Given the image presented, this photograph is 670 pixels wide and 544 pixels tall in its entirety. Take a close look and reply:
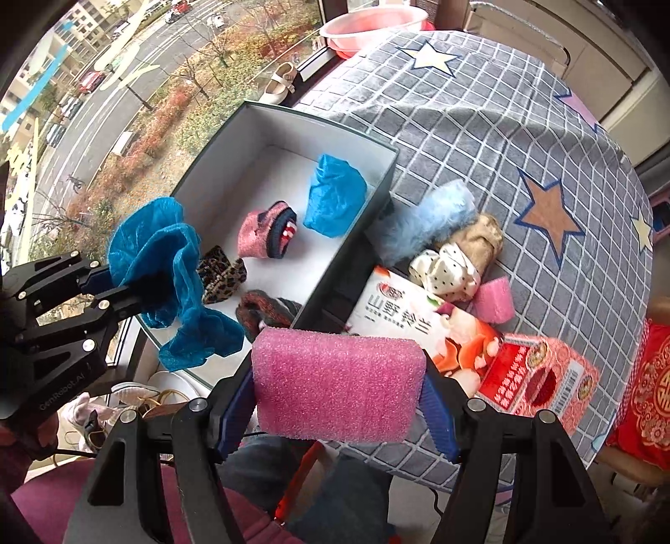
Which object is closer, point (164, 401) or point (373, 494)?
point (373, 494)

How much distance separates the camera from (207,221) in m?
0.32

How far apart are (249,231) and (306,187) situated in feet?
0.32

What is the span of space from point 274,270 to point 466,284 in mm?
223

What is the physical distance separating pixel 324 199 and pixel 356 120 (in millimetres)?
168

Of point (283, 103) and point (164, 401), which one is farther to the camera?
point (164, 401)

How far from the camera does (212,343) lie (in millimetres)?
132

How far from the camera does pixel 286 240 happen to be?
0.28m

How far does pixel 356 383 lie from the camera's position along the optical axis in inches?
3.75

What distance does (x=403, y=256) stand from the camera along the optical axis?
263mm

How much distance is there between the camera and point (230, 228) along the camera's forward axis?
1.063ft

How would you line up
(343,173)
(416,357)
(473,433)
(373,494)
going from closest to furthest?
(473,433), (416,357), (343,173), (373,494)

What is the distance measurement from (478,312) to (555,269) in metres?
0.17

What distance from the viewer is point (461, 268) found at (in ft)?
0.77

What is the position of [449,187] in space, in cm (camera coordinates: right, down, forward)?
(12.5, -11.0, 25.4)

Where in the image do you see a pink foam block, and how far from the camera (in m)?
(335, 389), 0.096 m

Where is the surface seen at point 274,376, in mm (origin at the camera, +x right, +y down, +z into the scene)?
(-25, 36, 97)

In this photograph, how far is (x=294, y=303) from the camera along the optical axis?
28.9cm
